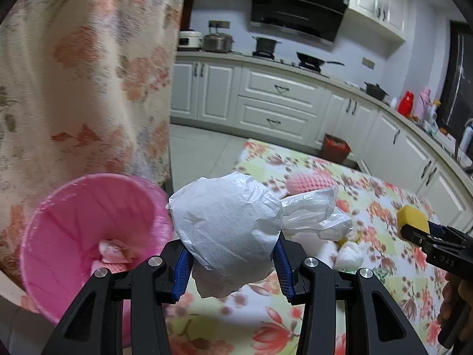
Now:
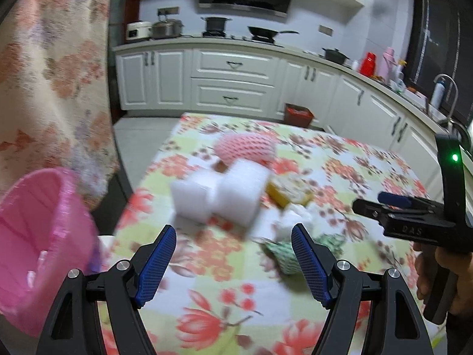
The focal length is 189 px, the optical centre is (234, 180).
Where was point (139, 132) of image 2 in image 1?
[180, 140]
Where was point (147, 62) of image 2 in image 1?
[197, 72]
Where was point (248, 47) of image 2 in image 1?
[296, 73]
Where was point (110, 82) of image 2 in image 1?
hidden
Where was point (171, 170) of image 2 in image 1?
hidden
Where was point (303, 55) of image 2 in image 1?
[346, 87]
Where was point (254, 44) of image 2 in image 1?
[302, 71]
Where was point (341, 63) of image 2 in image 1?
[380, 99]
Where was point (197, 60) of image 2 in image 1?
[246, 79]
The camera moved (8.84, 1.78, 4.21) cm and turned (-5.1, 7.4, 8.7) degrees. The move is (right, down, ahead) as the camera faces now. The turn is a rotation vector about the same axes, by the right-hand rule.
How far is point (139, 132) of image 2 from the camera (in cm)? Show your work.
In image 1: (180, 140)
Lens distortion: too large to triangulate
Estimated depth ~ 150.7 cm
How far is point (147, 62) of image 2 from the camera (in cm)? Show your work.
In image 1: (197, 72)
Lens distortion: too large to triangulate
Estimated depth ~ 129.3 cm
